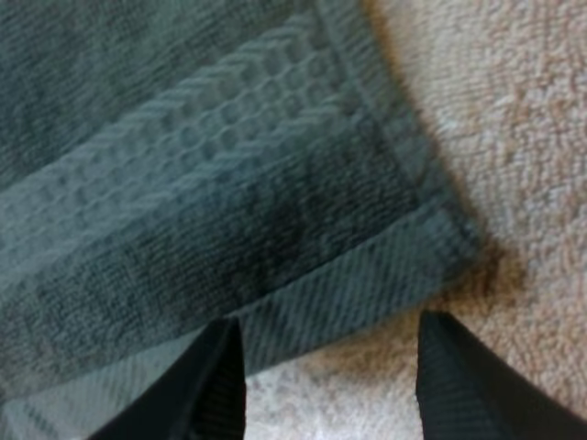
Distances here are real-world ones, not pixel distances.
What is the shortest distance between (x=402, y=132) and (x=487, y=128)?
20 mm

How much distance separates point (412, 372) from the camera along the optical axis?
0.150 metres

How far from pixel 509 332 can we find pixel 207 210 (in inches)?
3.28

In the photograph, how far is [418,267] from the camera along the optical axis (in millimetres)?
141

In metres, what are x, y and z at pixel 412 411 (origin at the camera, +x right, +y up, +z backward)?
(0.030, -0.049, -0.151)

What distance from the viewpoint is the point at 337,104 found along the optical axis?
138mm

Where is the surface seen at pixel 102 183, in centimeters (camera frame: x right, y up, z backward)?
(-5.5, 1.2, -15.5)

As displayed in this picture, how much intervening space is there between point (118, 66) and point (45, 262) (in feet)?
0.196

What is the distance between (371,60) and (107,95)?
72 mm

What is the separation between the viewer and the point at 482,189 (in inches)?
5.39

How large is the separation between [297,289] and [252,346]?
0.069 feet

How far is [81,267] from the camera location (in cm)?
16.0

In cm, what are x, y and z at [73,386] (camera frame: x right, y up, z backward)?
(-6.9, -4.8, -17.2)

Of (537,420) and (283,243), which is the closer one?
(537,420)

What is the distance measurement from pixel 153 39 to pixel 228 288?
69 mm

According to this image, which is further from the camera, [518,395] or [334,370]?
[334,370]

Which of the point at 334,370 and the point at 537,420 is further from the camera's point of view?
the point at 334,370

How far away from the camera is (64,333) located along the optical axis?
16.6 cm

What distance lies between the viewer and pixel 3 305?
0.167 metres

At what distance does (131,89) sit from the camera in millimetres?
151

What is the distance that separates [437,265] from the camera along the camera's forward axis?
0.140m
